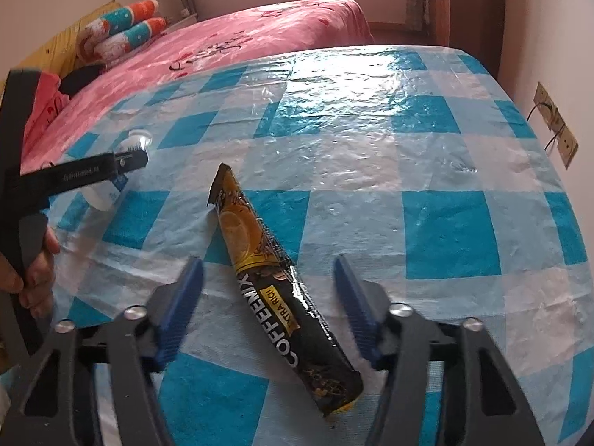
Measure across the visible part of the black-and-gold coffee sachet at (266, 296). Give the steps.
True size ~ 2.7 cm
Edge pixels: (249, 307), (297, 278)
Size in pixels = sqrt((297 - 249)**2 + (307 - 278)**2) = 56 px
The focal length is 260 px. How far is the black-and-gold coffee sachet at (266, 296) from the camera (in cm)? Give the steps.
Depth = focal length * true size / size in pixels = 260 * 2.7 / 56 = 12.5 cm
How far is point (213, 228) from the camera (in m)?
0.166
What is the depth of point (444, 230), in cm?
12.0
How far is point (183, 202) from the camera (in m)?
0.190
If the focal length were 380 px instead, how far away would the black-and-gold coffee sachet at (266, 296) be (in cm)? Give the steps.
Depth = focal length * true size / size in pixels = 380 * 2.7 / 56 = 18.3 cm
